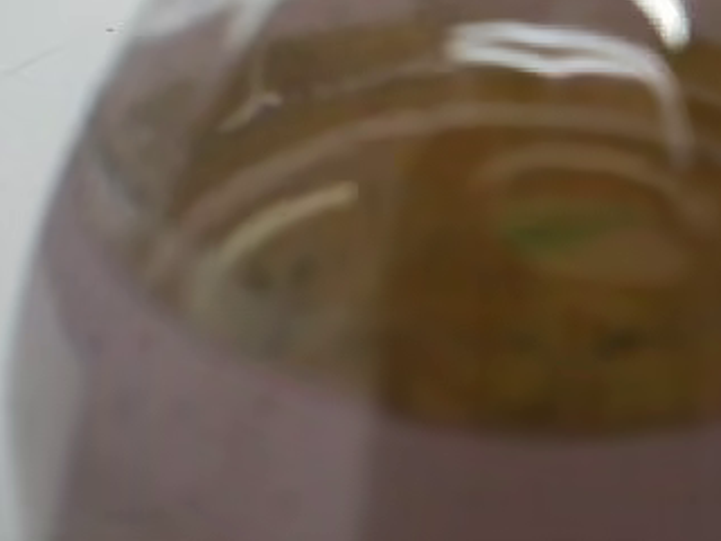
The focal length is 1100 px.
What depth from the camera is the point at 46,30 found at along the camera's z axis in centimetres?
47.3

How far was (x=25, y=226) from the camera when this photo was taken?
359mm

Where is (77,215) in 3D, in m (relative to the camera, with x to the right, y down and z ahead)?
(-0.089, -0.018, 0.362)

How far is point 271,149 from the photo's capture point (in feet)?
1.260

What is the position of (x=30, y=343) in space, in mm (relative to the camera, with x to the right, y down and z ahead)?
(-88, 19, 315)

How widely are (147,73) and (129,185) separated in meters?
0.074

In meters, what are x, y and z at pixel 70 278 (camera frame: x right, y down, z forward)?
(-0.084, 0.002, 0.337)

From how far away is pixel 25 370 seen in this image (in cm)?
30.7

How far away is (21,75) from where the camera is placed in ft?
1.447

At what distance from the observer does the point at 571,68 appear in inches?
16.44

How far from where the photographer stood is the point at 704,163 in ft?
1.204

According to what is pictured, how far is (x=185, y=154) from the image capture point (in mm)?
385

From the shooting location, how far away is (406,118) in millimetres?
394

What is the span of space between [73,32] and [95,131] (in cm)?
9.0
